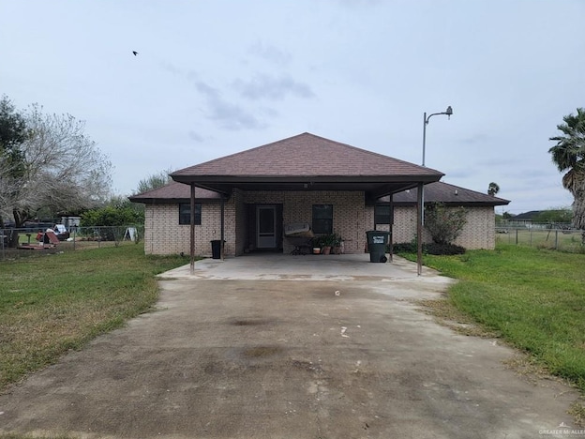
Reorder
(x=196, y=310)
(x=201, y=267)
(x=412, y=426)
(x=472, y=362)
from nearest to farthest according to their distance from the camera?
(x=412, y=426) → (x=472, y=362) → (x=196, y=310) → (x=201, y=267)

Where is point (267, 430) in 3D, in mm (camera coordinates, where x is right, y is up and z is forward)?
(-190, -1609, 3057)

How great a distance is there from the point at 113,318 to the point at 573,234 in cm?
2388

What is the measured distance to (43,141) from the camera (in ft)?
61.8

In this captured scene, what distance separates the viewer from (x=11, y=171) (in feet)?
57.2

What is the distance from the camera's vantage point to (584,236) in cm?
1966

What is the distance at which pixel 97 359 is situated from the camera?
457 centimetres

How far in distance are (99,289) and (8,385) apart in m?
5.21

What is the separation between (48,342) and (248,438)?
11.7ft

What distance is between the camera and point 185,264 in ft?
45.8

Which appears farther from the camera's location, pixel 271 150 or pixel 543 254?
pixel 543 254

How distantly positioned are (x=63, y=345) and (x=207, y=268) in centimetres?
758

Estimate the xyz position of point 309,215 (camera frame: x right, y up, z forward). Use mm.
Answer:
(759, 184, 17516)

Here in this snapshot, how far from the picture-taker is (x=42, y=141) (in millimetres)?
18812

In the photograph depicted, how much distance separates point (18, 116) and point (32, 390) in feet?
62.1

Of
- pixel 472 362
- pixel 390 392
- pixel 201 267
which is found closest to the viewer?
pixel 390 392

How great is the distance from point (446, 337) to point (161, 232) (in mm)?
14349

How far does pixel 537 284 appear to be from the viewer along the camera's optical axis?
975cm

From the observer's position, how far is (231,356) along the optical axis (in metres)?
4.64

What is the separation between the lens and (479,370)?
14.2ft

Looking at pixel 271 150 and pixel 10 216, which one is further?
pixel 10 216

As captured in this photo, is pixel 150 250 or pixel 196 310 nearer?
pixel 196 310

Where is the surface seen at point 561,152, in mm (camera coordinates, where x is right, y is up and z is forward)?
(15060, 3758, 22422)
